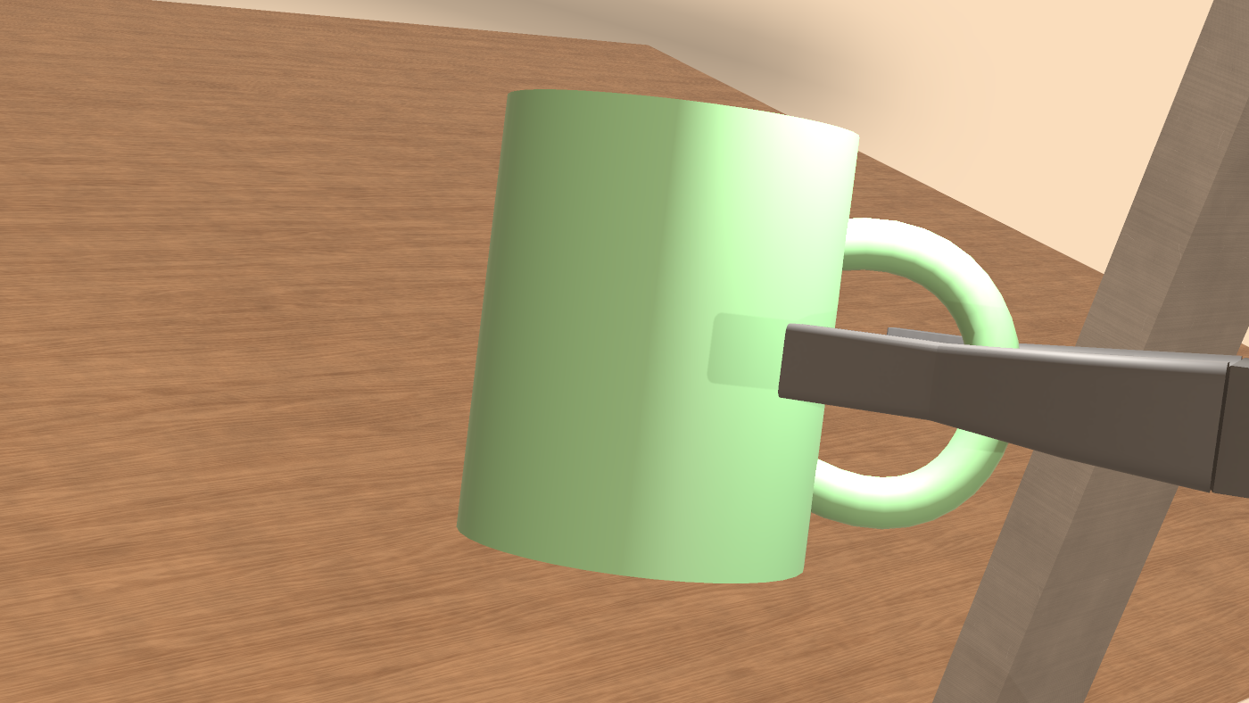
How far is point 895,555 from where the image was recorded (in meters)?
2.716

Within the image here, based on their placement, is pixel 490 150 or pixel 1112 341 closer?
pixel 1112 341

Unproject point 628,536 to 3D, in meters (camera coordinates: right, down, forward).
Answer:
(0.001, 0.032, 0.298)

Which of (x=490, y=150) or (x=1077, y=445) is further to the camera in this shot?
(x=490, y=150)

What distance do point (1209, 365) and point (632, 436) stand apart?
102 mm

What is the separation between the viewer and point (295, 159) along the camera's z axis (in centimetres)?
373.8

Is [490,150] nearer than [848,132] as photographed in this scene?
No

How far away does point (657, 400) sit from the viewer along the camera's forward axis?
297mm

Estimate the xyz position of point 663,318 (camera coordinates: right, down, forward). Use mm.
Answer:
(7, -6, 296)

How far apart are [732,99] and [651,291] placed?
5.321m

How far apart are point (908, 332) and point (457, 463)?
89.56 inches

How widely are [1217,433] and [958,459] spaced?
93 mm

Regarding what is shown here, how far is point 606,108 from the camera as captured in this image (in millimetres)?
297

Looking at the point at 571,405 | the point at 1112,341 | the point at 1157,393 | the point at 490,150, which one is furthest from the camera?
the point at 490,150

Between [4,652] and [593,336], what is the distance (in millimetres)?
1743

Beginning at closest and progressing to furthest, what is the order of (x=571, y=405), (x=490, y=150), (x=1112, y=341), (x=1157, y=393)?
(x=1157, y=393)
(x=571, y=405)
(x=1112, y=341)
(x=490, y=150)

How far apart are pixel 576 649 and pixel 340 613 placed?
1.007 ft

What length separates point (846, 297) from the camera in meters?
3.905

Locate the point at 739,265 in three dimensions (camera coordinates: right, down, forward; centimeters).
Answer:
(2.0, -1.5, 29.8)

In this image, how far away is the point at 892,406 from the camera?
0.268 metres

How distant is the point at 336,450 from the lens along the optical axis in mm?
2523

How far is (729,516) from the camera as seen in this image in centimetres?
30.2

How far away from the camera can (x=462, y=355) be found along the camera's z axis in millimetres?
2984
